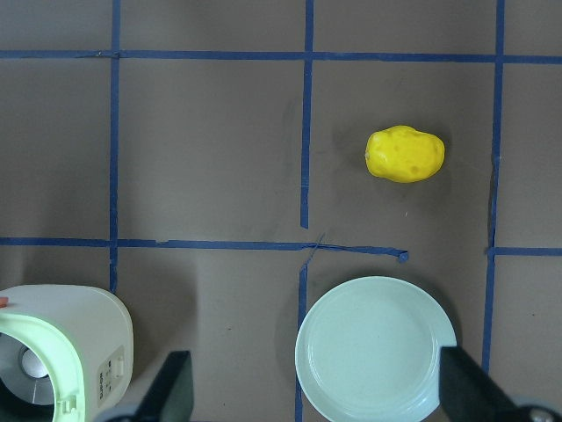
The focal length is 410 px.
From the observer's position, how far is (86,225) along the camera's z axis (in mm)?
525

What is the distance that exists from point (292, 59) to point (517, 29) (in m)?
0.28

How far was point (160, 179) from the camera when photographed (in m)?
0.52

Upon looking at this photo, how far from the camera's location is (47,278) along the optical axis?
0.53m

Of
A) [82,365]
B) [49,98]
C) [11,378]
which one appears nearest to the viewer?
[82,365]

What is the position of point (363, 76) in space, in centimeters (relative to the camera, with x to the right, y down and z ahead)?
(9.6, -16.4, 50.7)

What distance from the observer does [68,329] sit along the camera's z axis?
0.38 m

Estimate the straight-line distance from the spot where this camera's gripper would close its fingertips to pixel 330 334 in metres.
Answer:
0.37

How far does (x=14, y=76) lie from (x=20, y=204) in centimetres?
16.3

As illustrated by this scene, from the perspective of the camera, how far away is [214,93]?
0.51 metres

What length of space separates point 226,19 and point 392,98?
0.23 metres

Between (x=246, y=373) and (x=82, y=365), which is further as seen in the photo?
(x=246, y=373)

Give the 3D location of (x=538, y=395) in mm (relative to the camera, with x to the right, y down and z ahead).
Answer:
(328, 243, 523)

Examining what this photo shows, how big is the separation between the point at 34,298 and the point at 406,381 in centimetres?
44.8

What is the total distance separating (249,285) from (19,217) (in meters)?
0.31

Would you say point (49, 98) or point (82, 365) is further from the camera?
point (49, 98)

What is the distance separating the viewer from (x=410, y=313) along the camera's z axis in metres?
0.51

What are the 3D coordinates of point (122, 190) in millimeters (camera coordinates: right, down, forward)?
(-210, -23, 521)

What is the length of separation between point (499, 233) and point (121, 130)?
49.7 centimetres

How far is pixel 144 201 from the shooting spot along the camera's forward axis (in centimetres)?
52.1

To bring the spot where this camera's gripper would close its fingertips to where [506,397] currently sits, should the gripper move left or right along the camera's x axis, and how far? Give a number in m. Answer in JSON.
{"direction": "right", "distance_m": 0.051}

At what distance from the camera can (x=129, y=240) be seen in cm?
52.5

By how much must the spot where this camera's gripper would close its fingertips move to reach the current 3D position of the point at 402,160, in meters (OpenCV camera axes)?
(0.120, -0.114, 0.296)

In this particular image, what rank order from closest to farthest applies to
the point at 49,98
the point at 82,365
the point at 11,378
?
the point at 82,365 < the point at 11,378 < the point at 49,98

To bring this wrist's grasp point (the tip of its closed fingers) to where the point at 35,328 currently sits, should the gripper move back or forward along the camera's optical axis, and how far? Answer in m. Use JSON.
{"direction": "forward", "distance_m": 0.203}

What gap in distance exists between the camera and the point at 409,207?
1.687 feet
